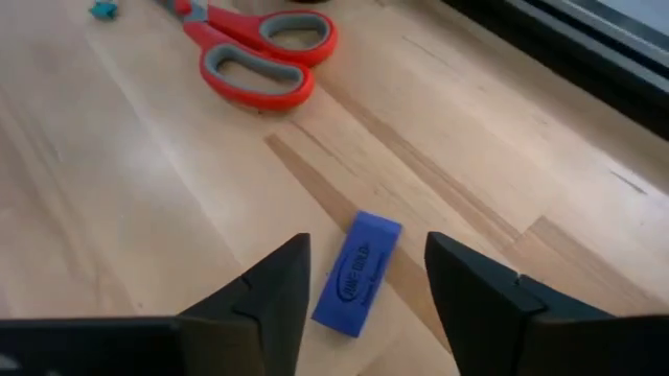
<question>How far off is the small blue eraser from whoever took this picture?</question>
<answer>Roughly 0.138 m.</answer>
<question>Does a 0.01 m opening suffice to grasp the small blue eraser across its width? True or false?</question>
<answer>False.</answer>
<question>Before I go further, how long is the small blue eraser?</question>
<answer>Roughly 0.049 m.</answer>
